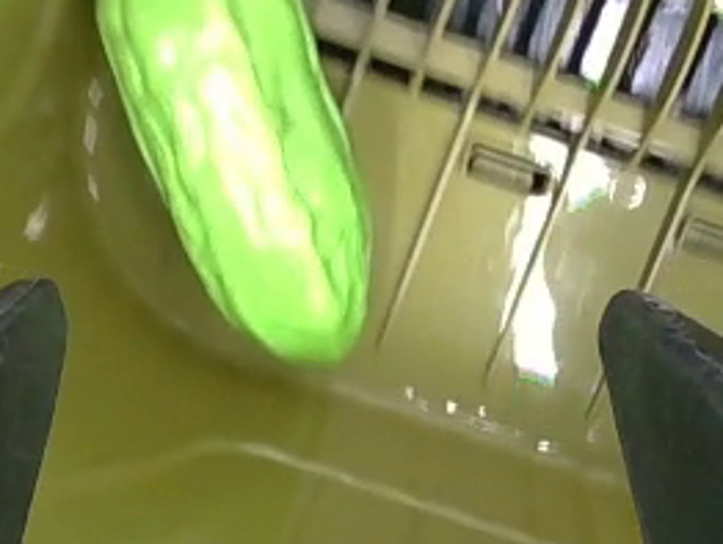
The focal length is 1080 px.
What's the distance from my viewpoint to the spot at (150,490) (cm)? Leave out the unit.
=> 24.7
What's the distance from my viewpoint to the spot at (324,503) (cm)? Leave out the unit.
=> 27.2
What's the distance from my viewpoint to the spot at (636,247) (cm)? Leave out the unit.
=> 30.1
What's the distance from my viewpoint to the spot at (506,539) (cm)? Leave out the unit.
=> 28.0
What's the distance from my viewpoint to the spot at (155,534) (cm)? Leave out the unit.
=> 23.6
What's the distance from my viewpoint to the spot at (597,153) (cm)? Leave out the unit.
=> 29.3
